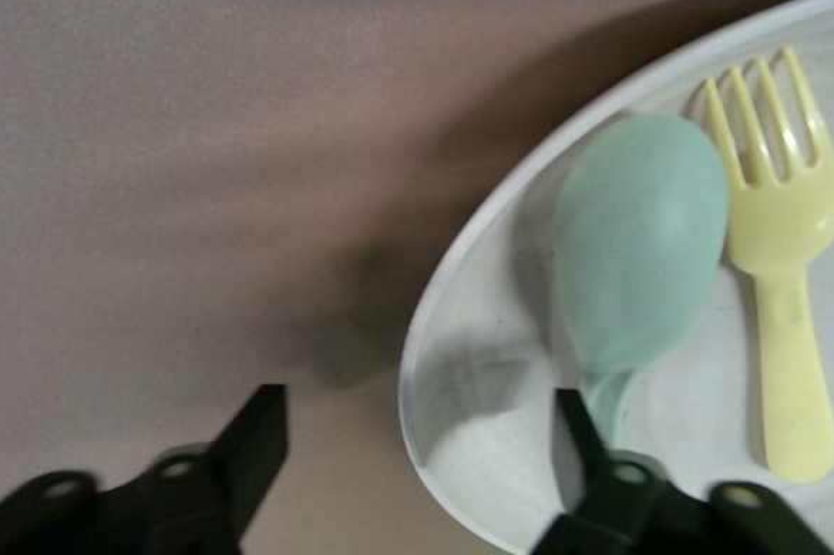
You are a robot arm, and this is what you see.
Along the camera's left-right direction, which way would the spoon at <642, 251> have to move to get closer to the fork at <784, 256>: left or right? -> Right
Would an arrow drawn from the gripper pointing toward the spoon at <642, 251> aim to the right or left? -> Right
